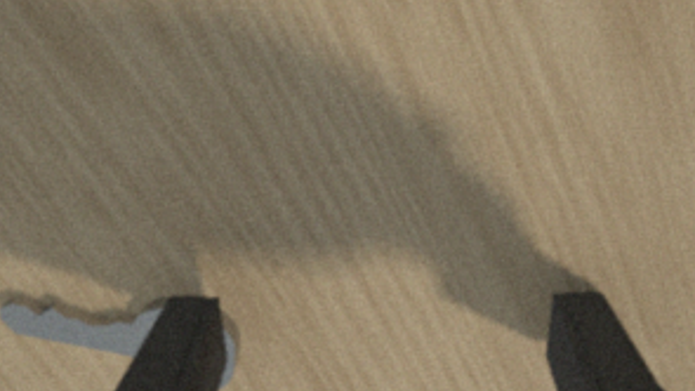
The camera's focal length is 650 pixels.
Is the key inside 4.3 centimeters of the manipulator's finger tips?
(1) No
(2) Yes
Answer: 1
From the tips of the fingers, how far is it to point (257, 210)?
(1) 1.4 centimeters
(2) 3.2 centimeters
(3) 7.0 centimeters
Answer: 2
